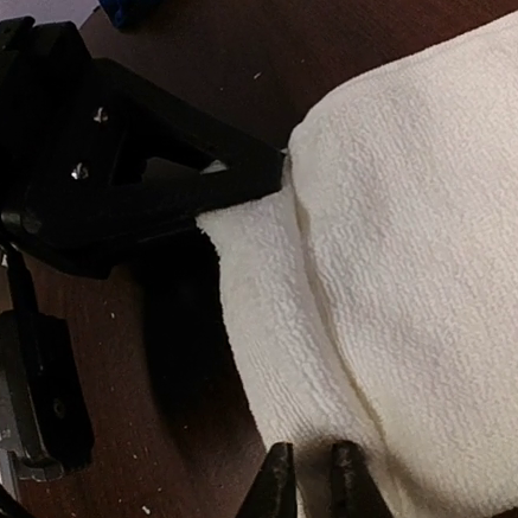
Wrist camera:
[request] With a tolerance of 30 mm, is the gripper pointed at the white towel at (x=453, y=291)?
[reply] No.
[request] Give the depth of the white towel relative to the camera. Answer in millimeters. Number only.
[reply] 96
